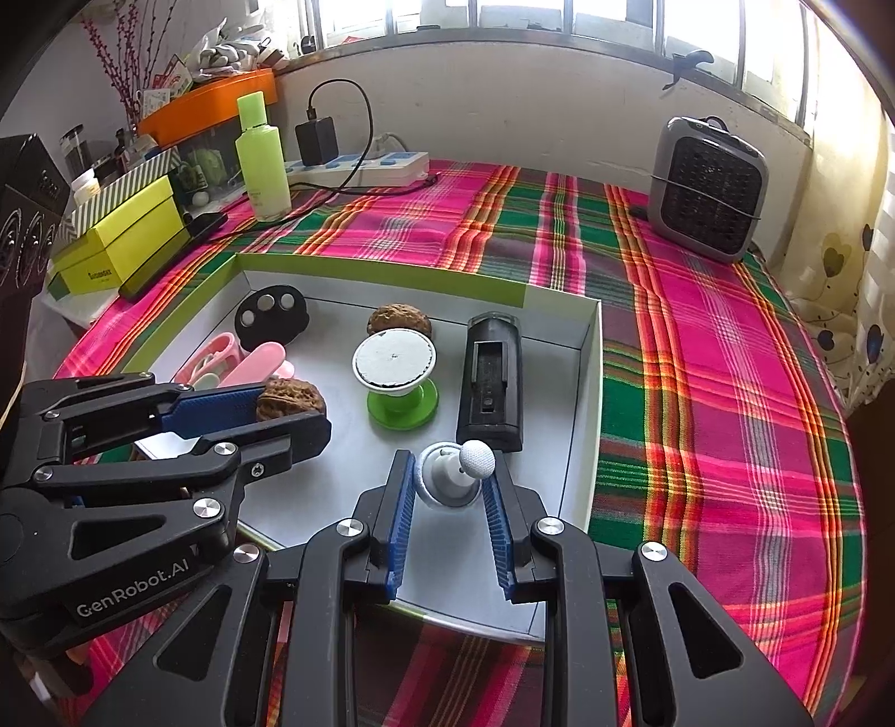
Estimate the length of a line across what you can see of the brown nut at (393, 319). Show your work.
Physical size ≈ 3.0 cm
Endpoints: (369, 318), (430, 322)
Size in the image = √((430 − 369)² + (322 − 318)²) = 61 px
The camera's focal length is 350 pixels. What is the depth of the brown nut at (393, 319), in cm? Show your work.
Depth = focal length × physical size ÷ size in the image = 350 × 3.0 ÷ 61 = 17.2 cm
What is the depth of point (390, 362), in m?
0.134
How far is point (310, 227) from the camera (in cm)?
29.4
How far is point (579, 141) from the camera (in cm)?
40.0
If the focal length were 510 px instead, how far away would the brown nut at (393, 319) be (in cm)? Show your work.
Depth = focal length × physical size ÷ size in the image = 510 × 3.0 ÷ 61 = 25.1 cm
